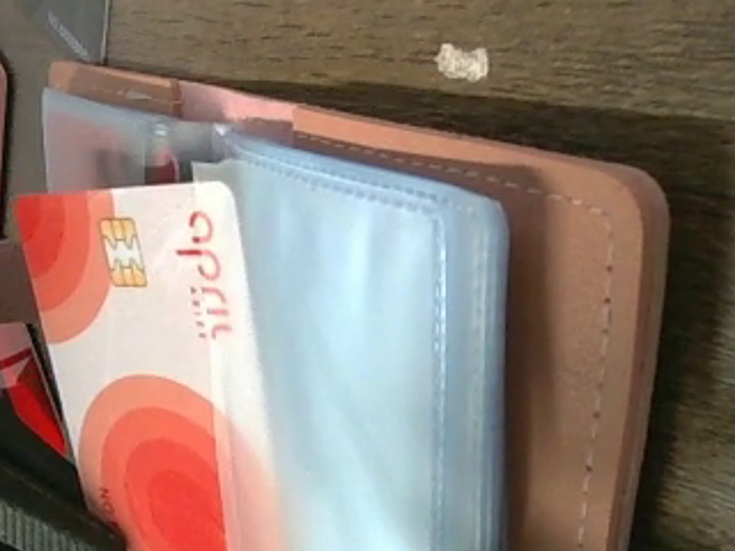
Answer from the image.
Which one is closer to the lens, the card holder at (630, 386) or the light blue pocket at (366, 476), in this image?
[A] the card holder
[B] the light blue pocket
Answer: A
Which one is closer to the lens, the point at (63, 72) or the point at (437, 428), in this image?
[A] the point at (63, 72)
[B] the point at (437, 428)
Answer: B
Which one is closer to the lens, the point at (302, 331) or the point at (79, 249), in this image?
[A] the point at (302, 331)
[B] the point at (79, 249)
Answer: A
